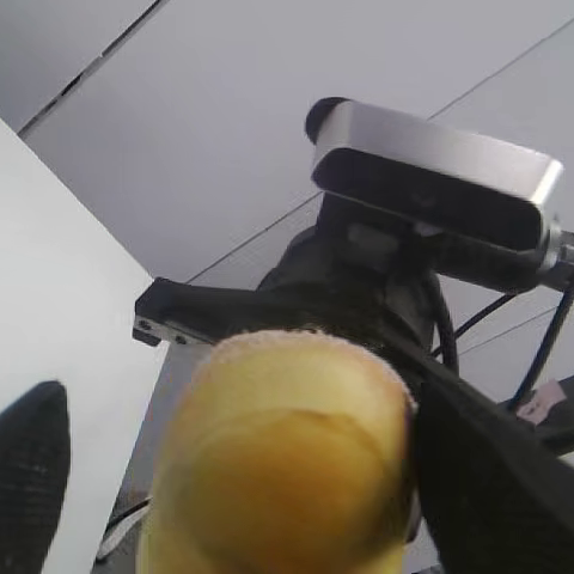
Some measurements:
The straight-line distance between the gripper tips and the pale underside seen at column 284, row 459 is 2 cm.
